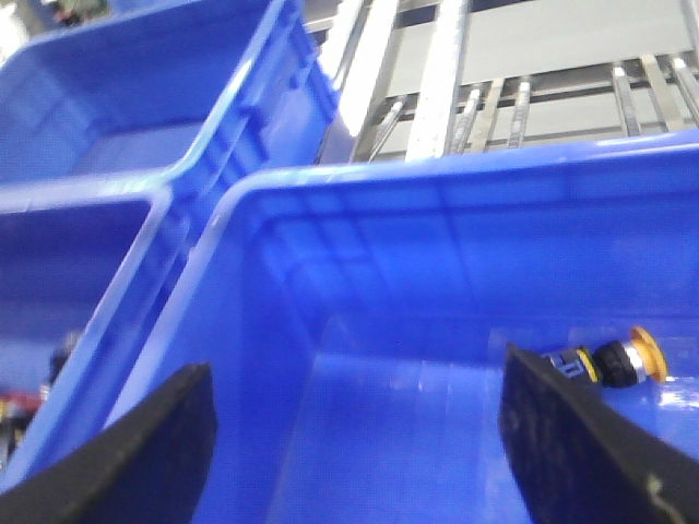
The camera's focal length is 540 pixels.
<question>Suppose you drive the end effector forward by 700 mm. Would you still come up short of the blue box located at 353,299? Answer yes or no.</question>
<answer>no</answer>
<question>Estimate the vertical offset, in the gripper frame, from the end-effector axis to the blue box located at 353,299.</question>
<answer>down: 122 mm</answer>
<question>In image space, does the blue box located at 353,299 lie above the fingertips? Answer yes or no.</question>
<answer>yes</answer>
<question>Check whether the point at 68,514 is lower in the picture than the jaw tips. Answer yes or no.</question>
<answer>yes</answer>
